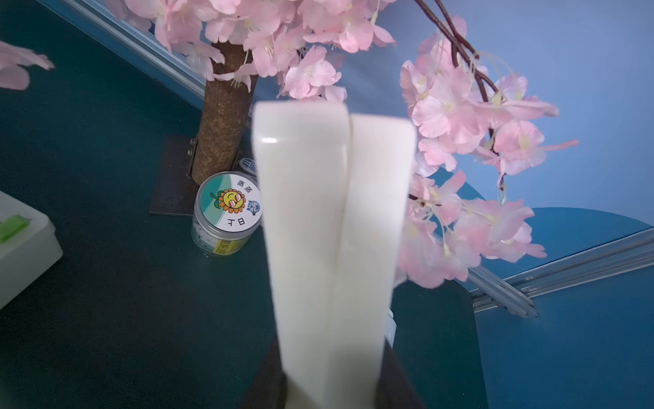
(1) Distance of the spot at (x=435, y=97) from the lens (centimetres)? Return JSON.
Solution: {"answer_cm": 15.8}
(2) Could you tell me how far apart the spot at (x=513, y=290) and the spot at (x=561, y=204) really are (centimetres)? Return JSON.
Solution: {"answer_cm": 20.6}
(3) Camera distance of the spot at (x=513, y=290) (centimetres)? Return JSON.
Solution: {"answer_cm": 54.7}
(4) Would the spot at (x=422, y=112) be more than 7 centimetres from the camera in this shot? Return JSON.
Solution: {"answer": true}
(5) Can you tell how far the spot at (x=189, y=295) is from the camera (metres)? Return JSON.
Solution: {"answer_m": 0.315}
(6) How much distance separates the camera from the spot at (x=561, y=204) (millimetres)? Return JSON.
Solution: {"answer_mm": 437}
